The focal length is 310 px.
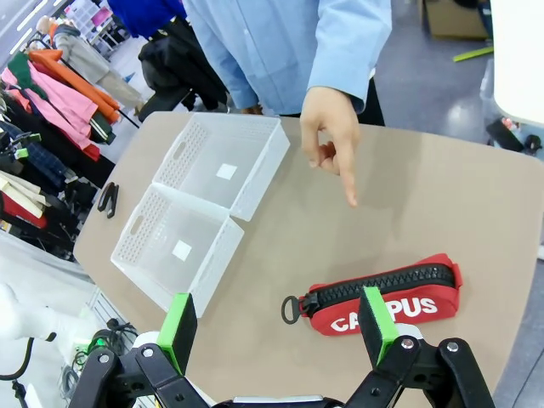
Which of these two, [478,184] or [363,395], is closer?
[363,395]

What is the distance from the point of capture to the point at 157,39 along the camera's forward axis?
78.06 inches

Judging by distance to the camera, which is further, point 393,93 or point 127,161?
point 393,93

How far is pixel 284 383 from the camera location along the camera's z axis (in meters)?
0.438

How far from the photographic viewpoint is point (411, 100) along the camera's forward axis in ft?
5.320

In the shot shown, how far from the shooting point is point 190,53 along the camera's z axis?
6.610ft

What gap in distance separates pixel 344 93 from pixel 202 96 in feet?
7.165

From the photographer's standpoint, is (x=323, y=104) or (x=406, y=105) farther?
(x=406, y=105)

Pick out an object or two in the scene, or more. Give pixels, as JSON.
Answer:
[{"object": "pouch", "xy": [387, 296]}]

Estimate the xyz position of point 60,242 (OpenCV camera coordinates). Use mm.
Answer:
(-1929, 291, 2351)

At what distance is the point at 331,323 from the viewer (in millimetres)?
406

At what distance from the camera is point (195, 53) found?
2030 mm

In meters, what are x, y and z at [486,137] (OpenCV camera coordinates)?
(1.118, -0.383, 1.309)

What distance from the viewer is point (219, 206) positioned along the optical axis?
56.5 cm

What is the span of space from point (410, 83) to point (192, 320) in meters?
1.971

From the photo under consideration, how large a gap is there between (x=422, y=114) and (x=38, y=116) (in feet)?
7.353

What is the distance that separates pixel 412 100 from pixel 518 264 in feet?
5.051

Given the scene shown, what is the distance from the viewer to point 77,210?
2953 mm
